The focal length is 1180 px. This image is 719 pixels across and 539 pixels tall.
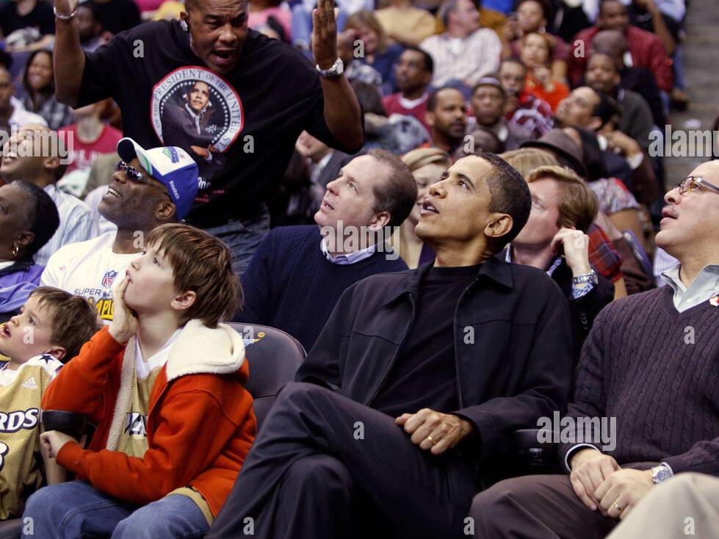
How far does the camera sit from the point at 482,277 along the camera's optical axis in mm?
3056

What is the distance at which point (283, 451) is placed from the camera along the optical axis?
102 inches

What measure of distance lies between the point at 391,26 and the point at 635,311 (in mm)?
5347

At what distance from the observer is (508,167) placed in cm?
327

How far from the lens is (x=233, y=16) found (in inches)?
161

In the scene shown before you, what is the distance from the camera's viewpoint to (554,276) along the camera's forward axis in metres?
3.65

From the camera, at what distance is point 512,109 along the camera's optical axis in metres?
6.27

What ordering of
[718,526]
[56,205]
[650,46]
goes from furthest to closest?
[650,46] > [56,205] > [718,526]

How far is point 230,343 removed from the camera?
2.98m

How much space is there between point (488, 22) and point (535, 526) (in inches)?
232

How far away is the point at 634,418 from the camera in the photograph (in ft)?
9.33

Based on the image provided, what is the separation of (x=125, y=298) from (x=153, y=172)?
0.89 meters

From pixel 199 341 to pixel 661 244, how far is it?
120cm

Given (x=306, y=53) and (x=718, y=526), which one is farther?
(x=306, y=53)

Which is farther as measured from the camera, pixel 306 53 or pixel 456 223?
pixel 306 53

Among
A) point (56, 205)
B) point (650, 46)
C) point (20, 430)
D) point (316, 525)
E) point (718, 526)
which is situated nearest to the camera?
point (718, 526)

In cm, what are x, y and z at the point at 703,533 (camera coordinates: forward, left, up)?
(212, -61, -47)

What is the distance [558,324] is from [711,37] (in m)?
5.90

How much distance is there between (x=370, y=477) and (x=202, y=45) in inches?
80.1

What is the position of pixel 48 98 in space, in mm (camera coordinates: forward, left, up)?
(7091, 1858, 1021)

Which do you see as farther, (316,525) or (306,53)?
(306,53)

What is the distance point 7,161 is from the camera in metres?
5.05

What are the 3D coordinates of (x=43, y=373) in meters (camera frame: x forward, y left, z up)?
(3.15, 0.84, -0.28)
